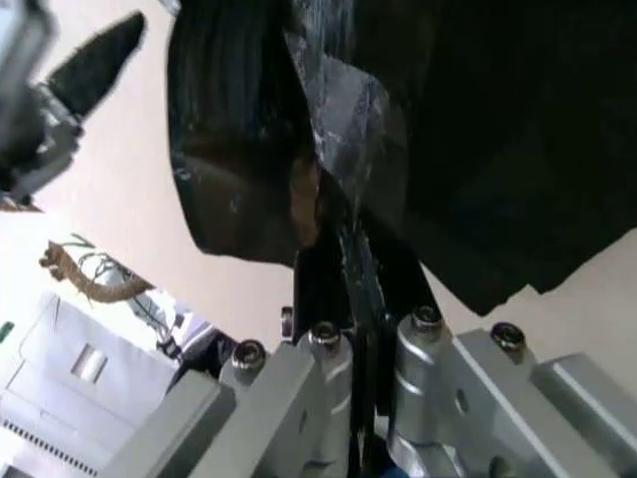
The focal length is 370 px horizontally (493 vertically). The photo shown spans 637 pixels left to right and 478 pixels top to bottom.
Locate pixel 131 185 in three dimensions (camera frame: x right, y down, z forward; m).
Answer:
(-0.262, -0.056, 0.506)

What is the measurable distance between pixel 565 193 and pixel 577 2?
0.366 feet

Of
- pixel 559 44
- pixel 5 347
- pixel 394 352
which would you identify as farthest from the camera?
pixel 5 347

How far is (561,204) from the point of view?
0.990 feet

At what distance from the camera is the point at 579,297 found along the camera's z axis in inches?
16.43

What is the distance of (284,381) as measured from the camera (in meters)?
0.07

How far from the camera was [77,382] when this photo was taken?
0.99 m

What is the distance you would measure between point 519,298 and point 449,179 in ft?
0.67

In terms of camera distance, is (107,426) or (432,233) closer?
(432,233)

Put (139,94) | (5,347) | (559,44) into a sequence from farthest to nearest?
(5,347) → (139,94) → (559,44)

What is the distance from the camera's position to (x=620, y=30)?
0.775 ft

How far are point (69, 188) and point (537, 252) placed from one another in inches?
24.11

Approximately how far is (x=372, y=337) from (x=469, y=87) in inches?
8.53

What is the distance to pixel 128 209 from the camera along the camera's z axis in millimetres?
538

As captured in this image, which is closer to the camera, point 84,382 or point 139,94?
point 139,94

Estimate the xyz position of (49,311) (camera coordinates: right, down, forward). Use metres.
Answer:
(-0.771, 0.155, 1.026)

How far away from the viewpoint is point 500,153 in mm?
285

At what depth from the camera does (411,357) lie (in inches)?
3.46

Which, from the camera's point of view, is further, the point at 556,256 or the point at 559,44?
the point at 556,256

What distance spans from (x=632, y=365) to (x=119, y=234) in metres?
0.71

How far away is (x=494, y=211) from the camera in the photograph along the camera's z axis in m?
0.31

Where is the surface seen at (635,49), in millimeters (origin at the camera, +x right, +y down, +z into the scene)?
(202, -90, 242)

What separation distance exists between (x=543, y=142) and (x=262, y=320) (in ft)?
1.47
